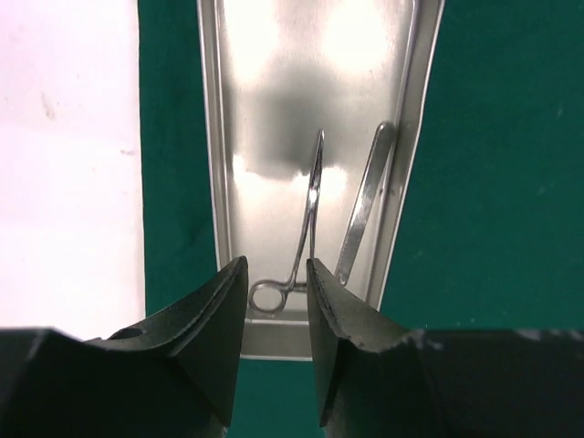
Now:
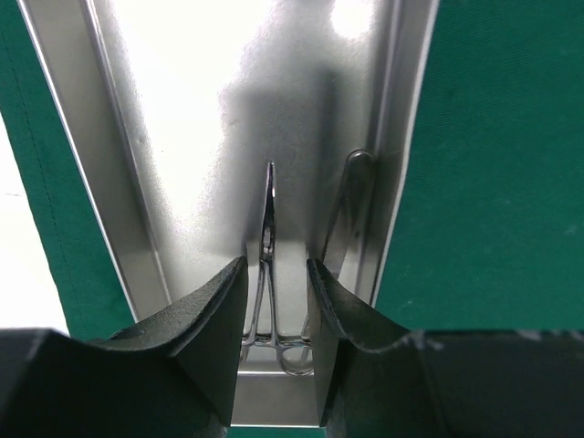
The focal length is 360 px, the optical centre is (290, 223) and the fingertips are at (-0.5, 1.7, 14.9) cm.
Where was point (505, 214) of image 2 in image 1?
[491, 177]
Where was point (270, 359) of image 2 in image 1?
[303, 306]
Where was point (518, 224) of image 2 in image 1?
[502, 186]
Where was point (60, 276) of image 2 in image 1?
[149, 219]
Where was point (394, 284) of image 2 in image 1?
[408, 236]
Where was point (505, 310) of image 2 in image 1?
[495, 263]
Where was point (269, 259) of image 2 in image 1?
[313, 207]
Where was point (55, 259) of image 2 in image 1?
[148, 204]
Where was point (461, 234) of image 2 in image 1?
[459, 192]
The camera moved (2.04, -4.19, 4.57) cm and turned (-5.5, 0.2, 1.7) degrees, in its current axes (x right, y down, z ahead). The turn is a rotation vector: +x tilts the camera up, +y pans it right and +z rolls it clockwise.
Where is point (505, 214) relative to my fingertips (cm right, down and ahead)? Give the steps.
Match in image 1: (491, 177)
Lens distortion: small
Corrected for the turn = (491, 177) rotated by (5.5, -0.2, -1.7) degrees = (491, 135)
Disparity in y = 135 - 214 = -79 px
Pixels from centre = 135 - 223 = -88 px
Depth = (focal length · move down - pixels from centre · move ahead) / disparity = (360 · (-4.19) - (-88) · 4.57) / (-79) = (-1508.4 - (-402.16)) / (-79) = -1106.24 / (-79) = 14.0 cm
Right of the camera = (x - centre x) · depth / focal length = (505 - 290) · 14.0 / 360 = 8.4 cm
Down from the camera = (y - centre y) · depth / focal length = (214 - 223) · 14.0 / 360 = -0.3 cm
From the fingertips = (right, down, depth) - fingertips = (8.4, -0.3, 14.0) - (-0.5, 1.7, 14.9) = (8.9, -2.0, -0.9) cm
Is that point where the fingertips would close? no
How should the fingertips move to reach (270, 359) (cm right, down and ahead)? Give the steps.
Match in image 1: (303, 306)
Lens distortion: small
Corrected for the turn = (303, 306) rotated by (5.5, -0.2, -1.7) degrees = (303, 270)
Disparity in y = 270 - 359 = -89 px
Pixels from centre = 270 - 223 = 47 px
Depth = (focal length · move down - pixels from centre · move ahead) / disparity = (360 · (-4.19) - 47 · 4.57) / (-89) = (-1508.4 - 214.79) / (-89) = -1723.19 / (-89) = 19.4 cm
Right of the camera = (x - centre x) · depth / focal length = (270 - 290) · 19.4 / 360 = -1.1 cm
Down from the camera = (y - centre y) · depth / focal length = (359 - 223) · 19.4 / 360 = 7.3 cm
From the fingertips = (right, down, depth) - fingertips = (-1.1, 7.3, 19.4) - (-0.5, 1.7, 14.9) = (-0.6, 5.6, 4.5) cm
Is that point where the fingertips would close? no
